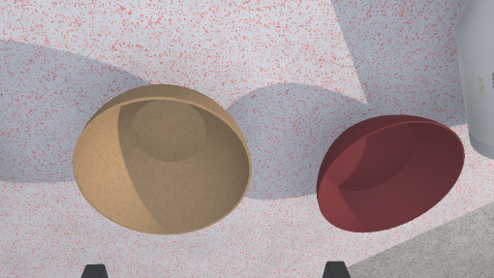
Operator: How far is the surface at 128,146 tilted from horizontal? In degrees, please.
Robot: approx. 43°
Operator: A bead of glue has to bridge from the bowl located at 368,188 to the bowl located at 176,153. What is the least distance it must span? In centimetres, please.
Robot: approx. 6 cm
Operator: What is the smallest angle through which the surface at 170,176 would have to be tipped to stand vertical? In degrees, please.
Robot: approx. 43°
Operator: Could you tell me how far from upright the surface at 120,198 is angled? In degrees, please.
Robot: approx. 16°
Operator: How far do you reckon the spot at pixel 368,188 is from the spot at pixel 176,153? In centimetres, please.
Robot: approx. 17 cm
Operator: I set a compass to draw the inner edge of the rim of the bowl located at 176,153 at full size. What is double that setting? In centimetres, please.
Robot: approx. 10 cm
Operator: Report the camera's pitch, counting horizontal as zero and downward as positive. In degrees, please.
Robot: approx. 56°
